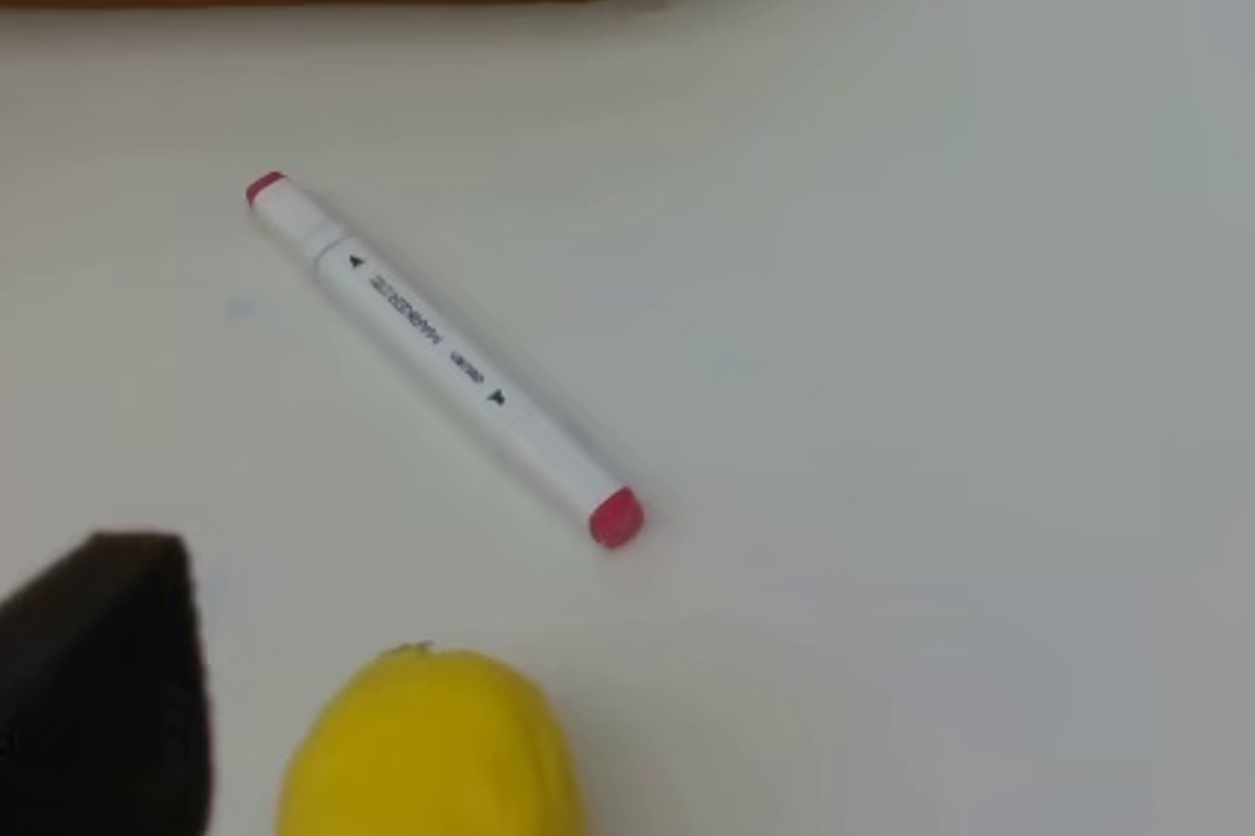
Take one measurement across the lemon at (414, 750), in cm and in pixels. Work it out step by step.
Physical span ≈ 5.1 cm
Endpoints: (298, 750), (568, 750)
Span in the image = 568 − 298 = 270 px
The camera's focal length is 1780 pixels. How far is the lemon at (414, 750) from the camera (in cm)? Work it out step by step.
Depth = focal length × physical span / span in the image = 1780 × 5.1 / 270 = 33.6 cm
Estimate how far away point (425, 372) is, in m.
0.43
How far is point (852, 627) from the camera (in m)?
0.40
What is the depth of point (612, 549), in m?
0.42
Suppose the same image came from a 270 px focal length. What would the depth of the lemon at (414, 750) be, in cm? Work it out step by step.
Depth = focal length × physical span / span in the image = 270 × 5.1 / 270 = 5.1 cm
